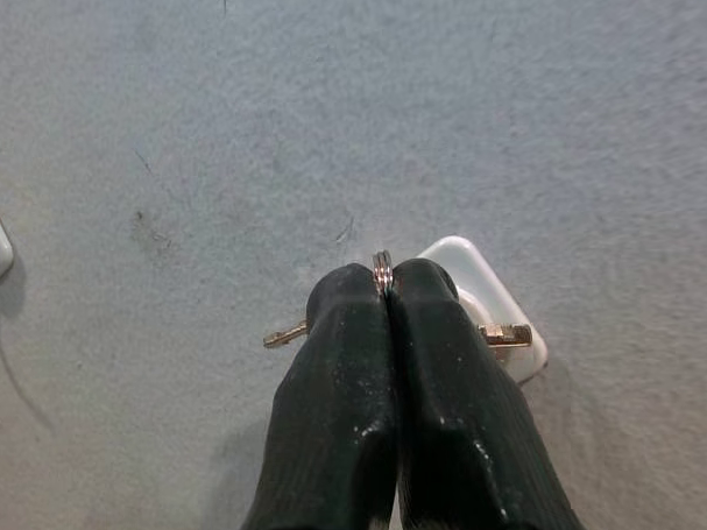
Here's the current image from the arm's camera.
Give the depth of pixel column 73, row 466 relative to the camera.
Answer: 0.209m
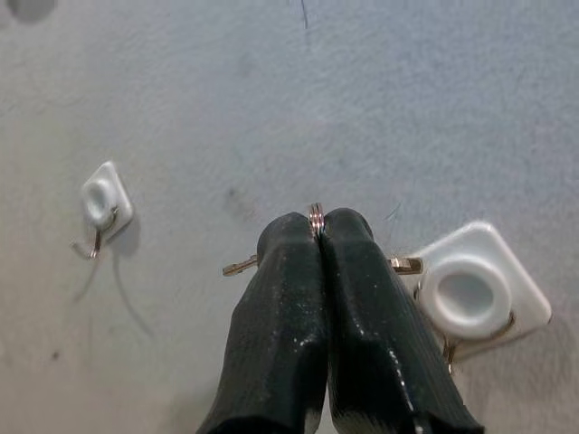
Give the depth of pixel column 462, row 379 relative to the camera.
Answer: 0.136m
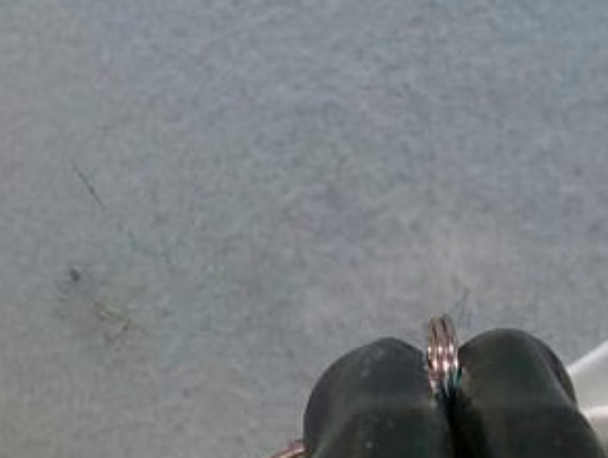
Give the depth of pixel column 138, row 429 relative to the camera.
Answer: 0.171m
